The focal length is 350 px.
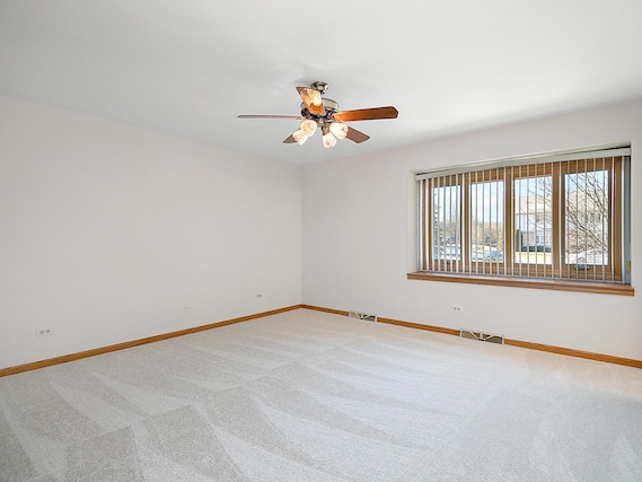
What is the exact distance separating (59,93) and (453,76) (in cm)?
346

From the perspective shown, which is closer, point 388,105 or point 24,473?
point 24,473

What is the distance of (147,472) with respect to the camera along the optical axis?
194 cm

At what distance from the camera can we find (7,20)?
222 centimetres

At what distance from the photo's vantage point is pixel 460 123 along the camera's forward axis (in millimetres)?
3965

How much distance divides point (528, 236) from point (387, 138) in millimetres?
2086

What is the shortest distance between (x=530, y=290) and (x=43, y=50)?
4882 mm

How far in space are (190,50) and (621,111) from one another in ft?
12.9

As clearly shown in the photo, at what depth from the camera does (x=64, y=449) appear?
7.11 ft

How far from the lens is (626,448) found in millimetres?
2017

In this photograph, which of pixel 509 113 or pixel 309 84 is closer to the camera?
pixel 309 84

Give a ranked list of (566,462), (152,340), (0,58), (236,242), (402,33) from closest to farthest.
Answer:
1. (566,462)
2. (402,33)
3. (0,58)
4. (152,340)
5. (236,242)

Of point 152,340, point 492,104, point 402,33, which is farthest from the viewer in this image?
point 152,340

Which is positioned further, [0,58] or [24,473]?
[0,58]

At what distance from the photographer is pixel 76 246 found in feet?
12.5

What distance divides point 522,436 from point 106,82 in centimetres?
409

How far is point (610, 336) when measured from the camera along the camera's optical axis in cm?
340

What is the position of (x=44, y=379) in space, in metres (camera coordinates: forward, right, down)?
(3.24, -2.45, 1.23)

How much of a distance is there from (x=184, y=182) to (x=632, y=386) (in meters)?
5.16

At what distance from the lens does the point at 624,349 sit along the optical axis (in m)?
3.33

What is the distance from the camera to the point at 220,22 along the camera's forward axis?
7.13 ft

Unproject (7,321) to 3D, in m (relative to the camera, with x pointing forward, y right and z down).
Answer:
(3.40, -2.90, 0.74)

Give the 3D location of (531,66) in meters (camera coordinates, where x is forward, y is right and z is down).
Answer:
(2.62, 1.61, -1.33)
